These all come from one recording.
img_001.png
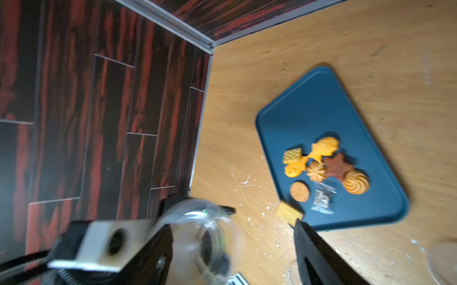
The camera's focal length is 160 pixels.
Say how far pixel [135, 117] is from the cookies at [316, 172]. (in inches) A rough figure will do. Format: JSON {"result_in": 25}
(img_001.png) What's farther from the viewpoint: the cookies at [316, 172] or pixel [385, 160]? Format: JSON {"result": "cookies at [316, 172]"}
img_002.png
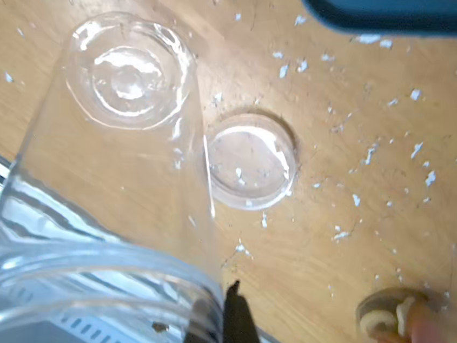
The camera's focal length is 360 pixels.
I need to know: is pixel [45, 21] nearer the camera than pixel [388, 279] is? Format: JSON {"result": true}
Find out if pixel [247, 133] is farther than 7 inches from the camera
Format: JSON {"result": true}
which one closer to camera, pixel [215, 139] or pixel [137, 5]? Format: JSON {"result": "pixel [137, 5]"}
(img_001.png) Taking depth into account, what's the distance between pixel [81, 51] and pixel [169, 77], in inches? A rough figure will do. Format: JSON {"result_in": 11}
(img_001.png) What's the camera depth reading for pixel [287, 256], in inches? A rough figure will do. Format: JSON {"result_in": 15}
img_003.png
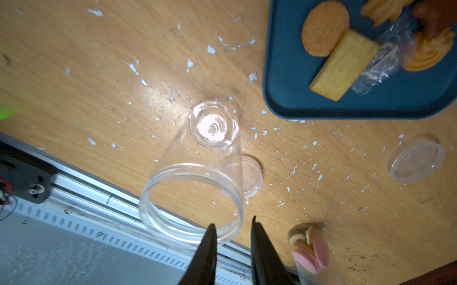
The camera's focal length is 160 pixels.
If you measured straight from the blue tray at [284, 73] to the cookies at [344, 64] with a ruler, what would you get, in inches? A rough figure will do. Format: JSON {"result_in": 2}
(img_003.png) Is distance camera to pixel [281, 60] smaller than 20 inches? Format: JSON {"result": true}
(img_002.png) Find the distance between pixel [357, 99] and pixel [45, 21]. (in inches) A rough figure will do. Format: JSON {"result_in": 8}
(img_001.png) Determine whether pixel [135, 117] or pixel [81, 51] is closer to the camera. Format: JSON {"result": "pixel [81, 51]"}
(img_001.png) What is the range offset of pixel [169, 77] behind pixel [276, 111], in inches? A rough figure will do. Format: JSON {"result_in": 9}
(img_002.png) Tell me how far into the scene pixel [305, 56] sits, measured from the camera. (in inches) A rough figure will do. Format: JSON {"result_in": 8}
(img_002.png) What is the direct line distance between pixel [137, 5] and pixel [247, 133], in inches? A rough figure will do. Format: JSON {"result_in": 4}
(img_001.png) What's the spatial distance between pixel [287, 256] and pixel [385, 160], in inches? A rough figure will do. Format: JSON {"result_in": 11}
